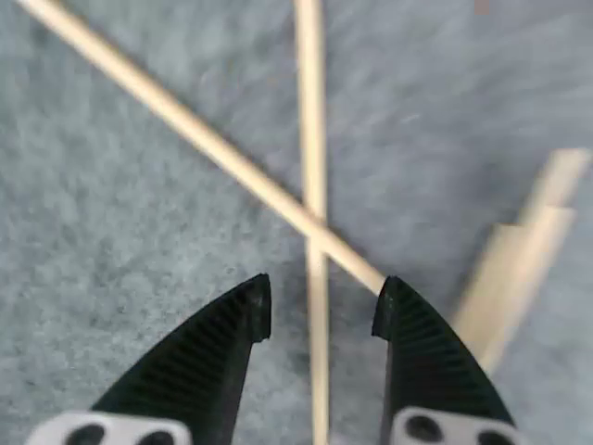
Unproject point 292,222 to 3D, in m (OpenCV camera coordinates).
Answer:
(0.001, 0.000, 0.138)

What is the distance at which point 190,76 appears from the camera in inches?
4.72

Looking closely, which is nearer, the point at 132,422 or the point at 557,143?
the point at 132,422

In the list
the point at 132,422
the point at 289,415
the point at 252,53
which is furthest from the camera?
the point at 289,415

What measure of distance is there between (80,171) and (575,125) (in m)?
0.16

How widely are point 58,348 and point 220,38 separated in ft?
0.40

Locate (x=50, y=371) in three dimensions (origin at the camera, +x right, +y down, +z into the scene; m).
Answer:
(-0.089, 0.055, 0.157)

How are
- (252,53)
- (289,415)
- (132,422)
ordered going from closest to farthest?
(132,422) → (252,53) → (289,415)

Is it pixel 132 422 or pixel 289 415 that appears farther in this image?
pixel 289 415

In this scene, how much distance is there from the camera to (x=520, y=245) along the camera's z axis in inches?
5.81

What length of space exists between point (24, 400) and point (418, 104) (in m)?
0.18

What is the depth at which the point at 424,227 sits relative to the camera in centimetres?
14.5

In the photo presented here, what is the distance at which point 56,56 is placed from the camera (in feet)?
0.38

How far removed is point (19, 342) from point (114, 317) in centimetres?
3.5

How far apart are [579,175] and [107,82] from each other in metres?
0.15

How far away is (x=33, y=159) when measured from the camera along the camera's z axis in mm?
126

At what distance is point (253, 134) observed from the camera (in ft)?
0.42

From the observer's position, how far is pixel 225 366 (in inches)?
3.72

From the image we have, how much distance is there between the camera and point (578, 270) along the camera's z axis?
155 millimetres

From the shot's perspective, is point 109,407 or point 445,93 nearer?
point 109,407

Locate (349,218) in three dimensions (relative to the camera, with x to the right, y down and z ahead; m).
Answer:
(0.020, -0.002, 0.142)

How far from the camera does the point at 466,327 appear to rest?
160mm
